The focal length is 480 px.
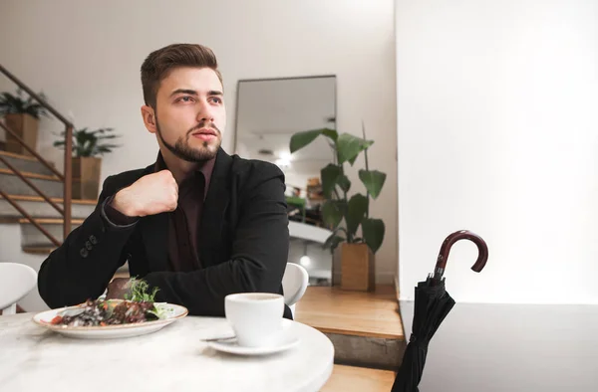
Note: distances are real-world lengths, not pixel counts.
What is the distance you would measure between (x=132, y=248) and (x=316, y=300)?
204 cm

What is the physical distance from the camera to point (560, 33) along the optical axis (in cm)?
281

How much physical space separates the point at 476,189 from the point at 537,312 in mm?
758

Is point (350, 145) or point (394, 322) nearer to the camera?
point (394, 322)

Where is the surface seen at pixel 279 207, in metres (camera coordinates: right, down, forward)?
(-0.05, 0.03, 1.29)

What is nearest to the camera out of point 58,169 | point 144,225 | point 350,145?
point 144,225

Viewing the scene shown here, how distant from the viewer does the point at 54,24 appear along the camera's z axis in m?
5.17

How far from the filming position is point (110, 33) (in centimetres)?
491

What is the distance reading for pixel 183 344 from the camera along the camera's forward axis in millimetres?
711

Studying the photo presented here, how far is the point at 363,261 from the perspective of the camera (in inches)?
140

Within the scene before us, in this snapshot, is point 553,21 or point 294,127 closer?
point 553,21

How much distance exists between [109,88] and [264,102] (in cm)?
170

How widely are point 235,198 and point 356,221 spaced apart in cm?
237

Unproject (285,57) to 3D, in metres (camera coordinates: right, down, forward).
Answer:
(-0.12, -1.27, 4.35)

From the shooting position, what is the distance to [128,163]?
4699mm

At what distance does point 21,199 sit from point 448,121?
345 cm

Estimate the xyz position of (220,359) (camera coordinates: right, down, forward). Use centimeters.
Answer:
(-10, 22, 63)

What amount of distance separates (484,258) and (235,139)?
3716mm

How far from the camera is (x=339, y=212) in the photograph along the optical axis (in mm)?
3592

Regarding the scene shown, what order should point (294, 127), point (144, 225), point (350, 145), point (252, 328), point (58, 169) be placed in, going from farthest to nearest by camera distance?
point (58, 169) → point (294, 127) → point (350, 145) → point (144, 225) → point (252, 328)

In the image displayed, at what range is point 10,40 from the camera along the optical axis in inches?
211

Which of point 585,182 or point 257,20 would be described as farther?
point 257,20

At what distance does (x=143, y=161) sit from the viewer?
467 cm
